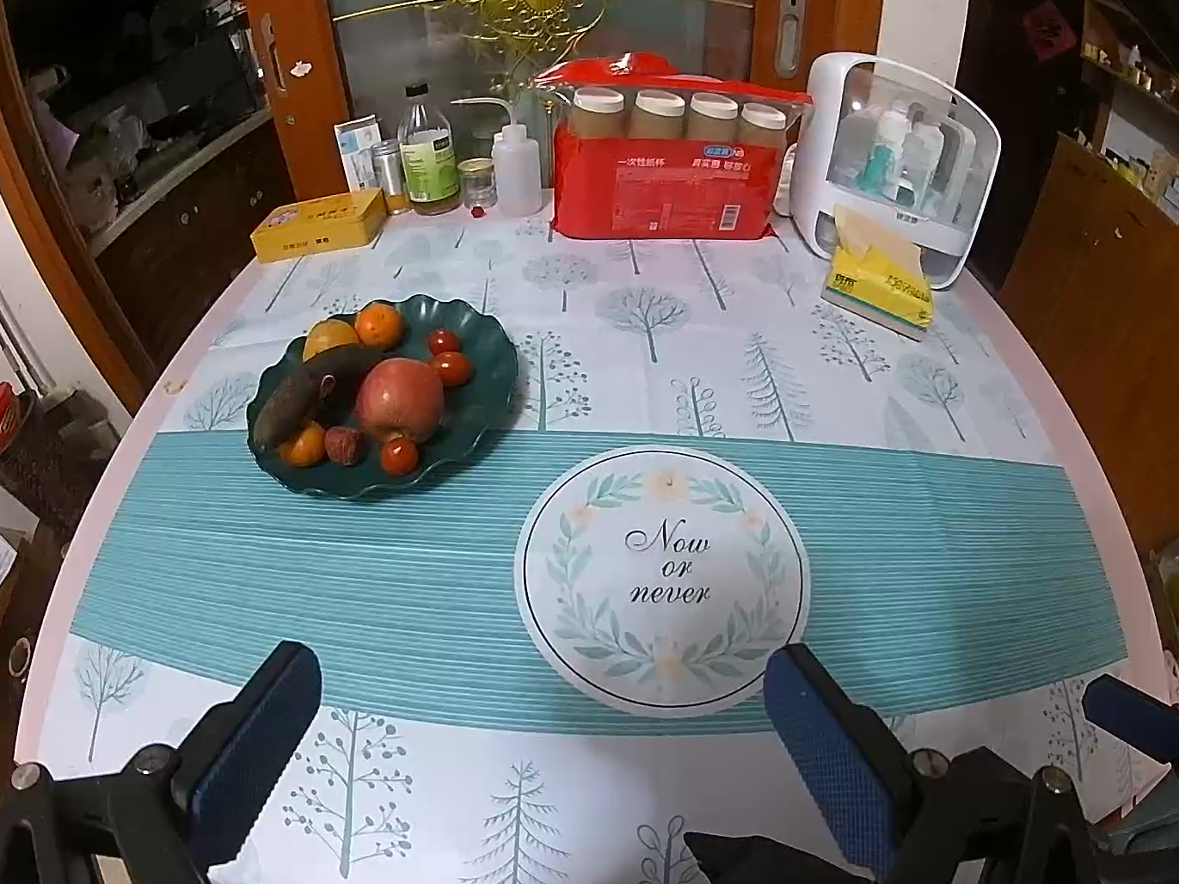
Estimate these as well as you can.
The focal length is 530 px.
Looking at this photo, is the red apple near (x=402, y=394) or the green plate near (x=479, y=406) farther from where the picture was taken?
the green plate
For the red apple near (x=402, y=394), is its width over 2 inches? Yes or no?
yes
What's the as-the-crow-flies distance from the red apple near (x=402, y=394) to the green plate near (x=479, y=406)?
77 millimetres
